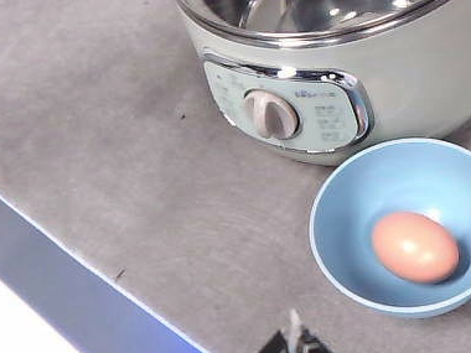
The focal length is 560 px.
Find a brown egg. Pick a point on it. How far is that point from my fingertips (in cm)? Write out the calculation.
Where the fingertips would meet: pixel (294, 342), depth ≈ 13.4 cm
Brown egg: pixel (415, 248), depth ≈ 34.6 cm
Ahead = object depth - fingertip depth = 34.6 - 13.4 = 21.2 cm
Right of the fingertips ≈ 7.5 cm
Down from the fingertips ≈ -1.8 cm
Straight-line distance = sqrt(ahead^2 + right^2 + down^2) = sqrt(21.2^2 + 7.5^2 + (-1.8)^2) = 22.6 cm
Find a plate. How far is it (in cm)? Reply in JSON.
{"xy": [341, 230], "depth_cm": 37.5}
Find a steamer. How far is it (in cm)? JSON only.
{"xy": [384, 57], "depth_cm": 31.9}
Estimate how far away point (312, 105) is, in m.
0.345
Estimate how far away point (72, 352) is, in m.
0.418
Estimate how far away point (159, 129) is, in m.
0.502
